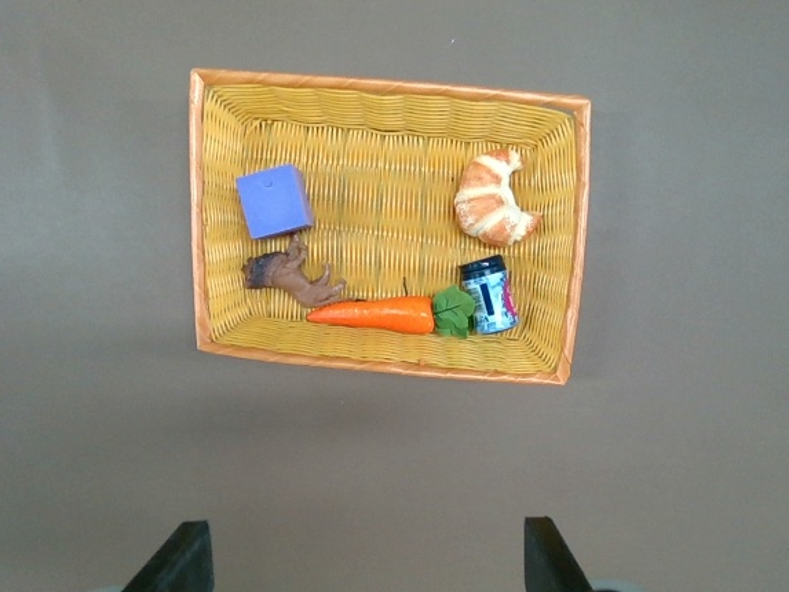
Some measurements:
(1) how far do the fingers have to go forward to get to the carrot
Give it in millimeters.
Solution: Around 427 millimetres forward.
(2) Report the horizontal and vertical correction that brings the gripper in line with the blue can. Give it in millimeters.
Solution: Just 100 millimetres right and 70 millimetres up.
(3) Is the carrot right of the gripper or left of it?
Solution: It's right for the carrot.
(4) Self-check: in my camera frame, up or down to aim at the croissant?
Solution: Camera frame says up.
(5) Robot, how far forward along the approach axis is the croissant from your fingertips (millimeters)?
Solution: About 404 millimetres.
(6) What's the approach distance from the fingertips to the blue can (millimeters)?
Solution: About 407 millimetres, forward only.
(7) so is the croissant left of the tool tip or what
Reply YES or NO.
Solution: NO
